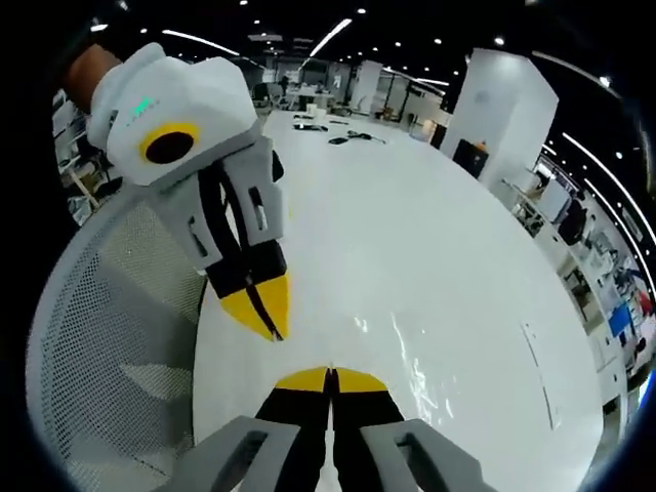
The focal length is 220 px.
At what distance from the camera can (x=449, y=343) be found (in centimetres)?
27.4

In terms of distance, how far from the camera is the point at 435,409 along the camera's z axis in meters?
0.204

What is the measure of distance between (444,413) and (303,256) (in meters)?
0.307

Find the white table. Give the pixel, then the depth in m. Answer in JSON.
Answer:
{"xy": [451, 256], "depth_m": 0.419}

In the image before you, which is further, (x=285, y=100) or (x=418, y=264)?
(x=285, y=100)

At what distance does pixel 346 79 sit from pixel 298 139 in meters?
5.764

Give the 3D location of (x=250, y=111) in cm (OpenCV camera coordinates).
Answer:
(-3.9, -7.6, 8.3)

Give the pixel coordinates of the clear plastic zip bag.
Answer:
[405,354]

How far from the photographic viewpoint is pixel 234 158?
112 mm

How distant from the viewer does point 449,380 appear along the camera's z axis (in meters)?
0.234

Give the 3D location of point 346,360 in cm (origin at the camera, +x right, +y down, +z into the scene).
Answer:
(2.1, 11.4, 23.7)

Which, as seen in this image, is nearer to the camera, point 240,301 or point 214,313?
point 240,301

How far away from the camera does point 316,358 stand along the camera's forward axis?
232 millimetres

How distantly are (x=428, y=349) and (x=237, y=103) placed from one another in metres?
0.328

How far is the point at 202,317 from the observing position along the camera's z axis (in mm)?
230

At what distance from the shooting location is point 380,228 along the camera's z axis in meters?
0.426

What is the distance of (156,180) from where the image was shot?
0.084 m

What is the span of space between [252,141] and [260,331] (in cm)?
13.6

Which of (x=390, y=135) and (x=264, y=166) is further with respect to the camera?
(x=390, y=135)
